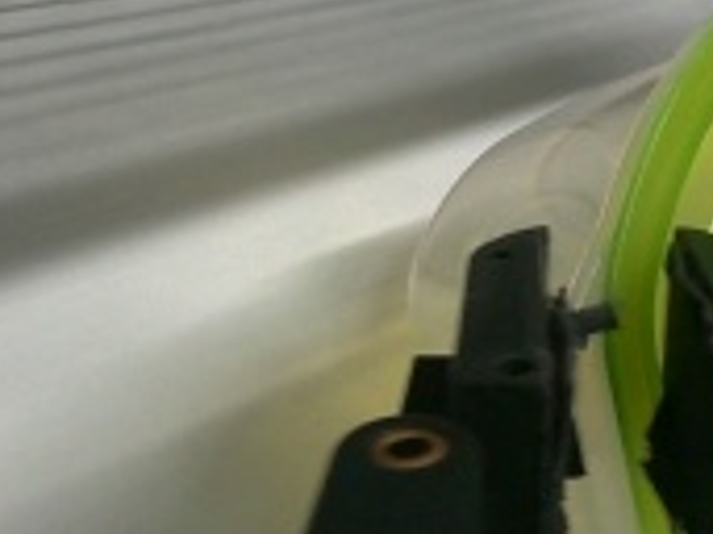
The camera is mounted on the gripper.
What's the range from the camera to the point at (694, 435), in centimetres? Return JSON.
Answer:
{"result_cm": 8.4}
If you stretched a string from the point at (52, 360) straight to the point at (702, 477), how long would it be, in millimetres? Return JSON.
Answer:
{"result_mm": 118}
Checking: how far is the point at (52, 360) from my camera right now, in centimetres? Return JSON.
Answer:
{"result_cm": 16.4}
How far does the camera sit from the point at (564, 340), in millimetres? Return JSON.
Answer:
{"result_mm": 93}
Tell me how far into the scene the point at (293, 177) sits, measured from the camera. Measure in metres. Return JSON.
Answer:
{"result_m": 0.205}
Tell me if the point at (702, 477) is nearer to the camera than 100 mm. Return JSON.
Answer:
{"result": true}
